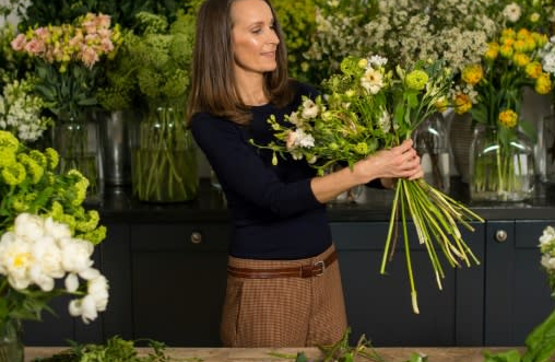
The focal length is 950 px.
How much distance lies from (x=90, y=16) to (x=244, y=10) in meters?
1.05

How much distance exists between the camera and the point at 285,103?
2.57 meters

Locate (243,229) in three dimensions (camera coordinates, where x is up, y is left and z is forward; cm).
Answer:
(-13, 9, 253)

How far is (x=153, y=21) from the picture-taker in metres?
3.44

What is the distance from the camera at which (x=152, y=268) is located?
3.29 m

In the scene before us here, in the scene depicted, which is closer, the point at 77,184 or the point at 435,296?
the point at 77,184

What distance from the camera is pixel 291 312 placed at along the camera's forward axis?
2514 millimetres

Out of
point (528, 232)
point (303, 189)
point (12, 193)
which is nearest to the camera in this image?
point (12, 193)

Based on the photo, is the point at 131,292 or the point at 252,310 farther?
the point at 131,292

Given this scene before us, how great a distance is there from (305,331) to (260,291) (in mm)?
165

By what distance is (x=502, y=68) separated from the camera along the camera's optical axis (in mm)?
3335

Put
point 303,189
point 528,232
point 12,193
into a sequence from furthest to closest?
1. point 528,232
2. point 303,189
3. point 12,193

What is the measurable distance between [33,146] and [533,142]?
1876mm

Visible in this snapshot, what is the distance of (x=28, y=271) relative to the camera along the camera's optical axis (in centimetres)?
143

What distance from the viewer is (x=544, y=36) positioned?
10.6 ft

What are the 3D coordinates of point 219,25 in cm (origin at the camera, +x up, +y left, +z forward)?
(40, 15, 247)

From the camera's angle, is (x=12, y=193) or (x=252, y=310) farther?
(x=252, y=310)

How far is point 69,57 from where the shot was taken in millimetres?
3306

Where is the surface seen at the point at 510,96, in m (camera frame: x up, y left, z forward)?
(0.29, -0.81, 3.28)

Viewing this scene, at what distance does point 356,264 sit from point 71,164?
42.9 inches

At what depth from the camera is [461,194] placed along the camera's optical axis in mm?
3445

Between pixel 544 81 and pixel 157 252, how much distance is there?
145 cm

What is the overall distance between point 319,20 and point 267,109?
915 millimetres
